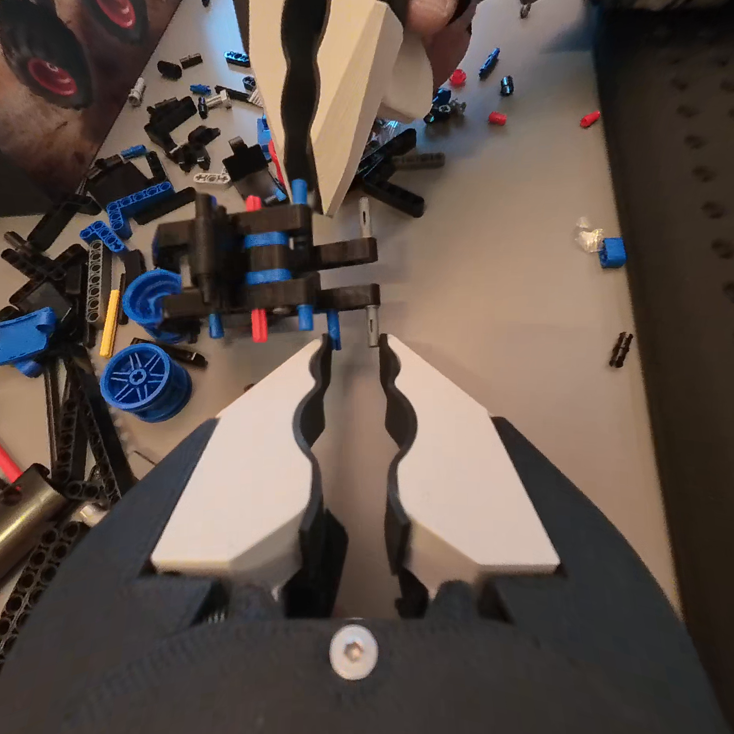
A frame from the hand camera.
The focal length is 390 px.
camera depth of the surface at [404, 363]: 11.5 centimetres
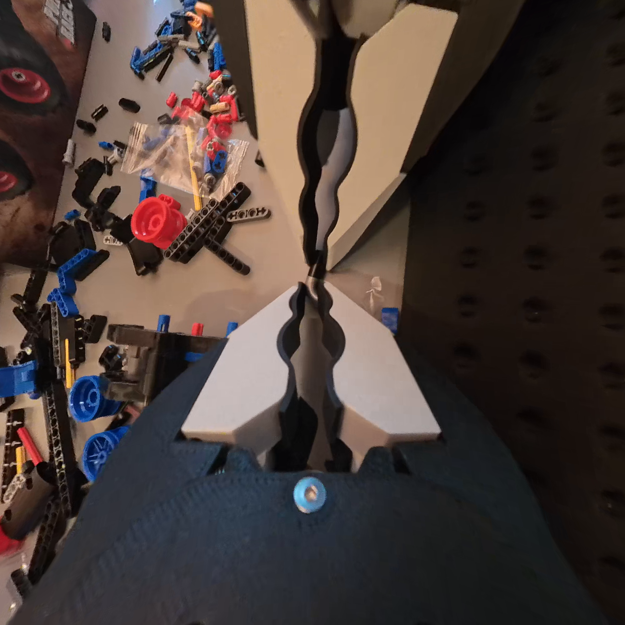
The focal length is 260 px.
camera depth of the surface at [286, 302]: 11.4 centimetres
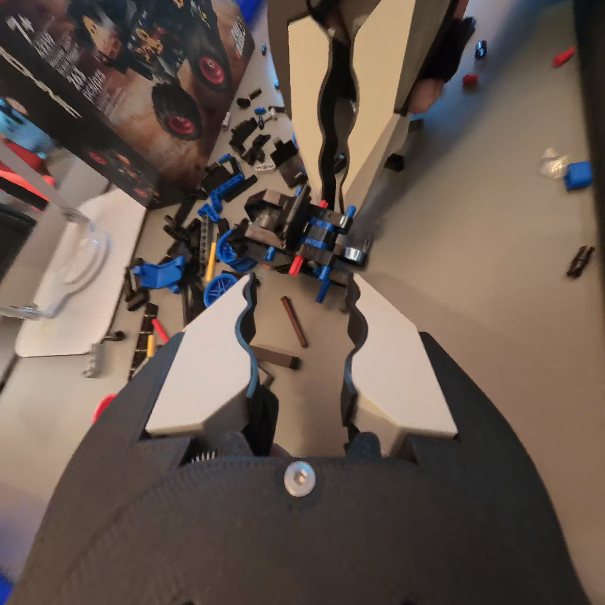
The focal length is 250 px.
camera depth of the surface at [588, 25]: 16.0 centimetres
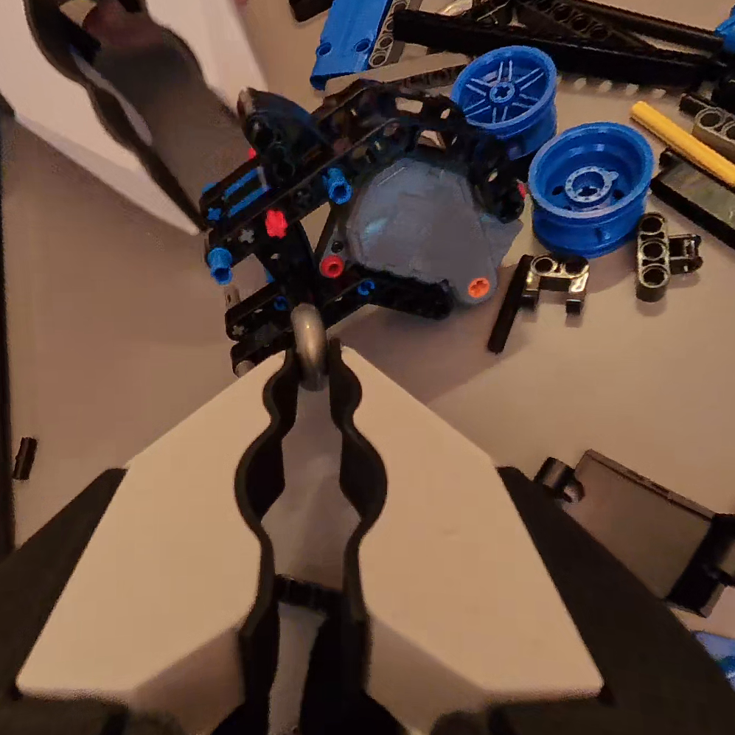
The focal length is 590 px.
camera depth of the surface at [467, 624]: 7.0 centimetres
